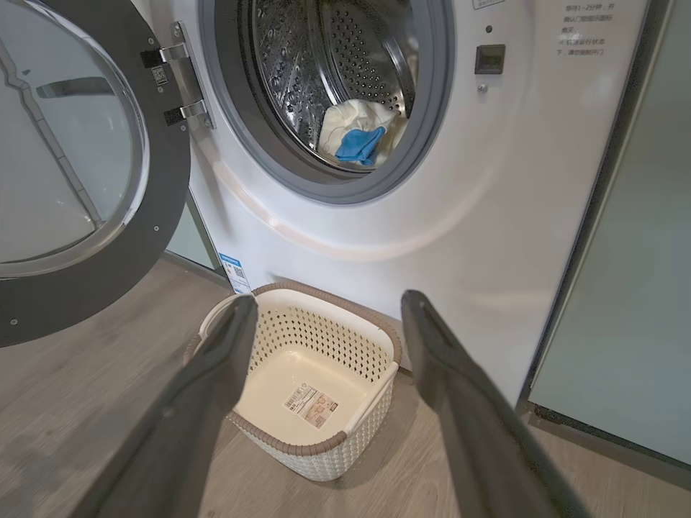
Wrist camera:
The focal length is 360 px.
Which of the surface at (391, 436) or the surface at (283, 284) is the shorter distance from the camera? The surface at (391, 436).
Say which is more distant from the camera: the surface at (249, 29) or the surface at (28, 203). The surface at (249, 29).
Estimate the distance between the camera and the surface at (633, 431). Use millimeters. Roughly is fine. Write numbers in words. Three hundred ninety-seven millimetres.
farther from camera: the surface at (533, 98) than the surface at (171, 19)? No.
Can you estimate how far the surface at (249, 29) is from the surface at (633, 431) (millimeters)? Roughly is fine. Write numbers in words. Six hundred seventy-seven millimetres.
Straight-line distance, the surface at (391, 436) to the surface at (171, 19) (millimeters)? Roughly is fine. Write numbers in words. Six hundred forty-three millimetres.
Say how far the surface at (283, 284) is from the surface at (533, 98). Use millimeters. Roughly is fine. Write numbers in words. Four hundred fifty-four millimetres.
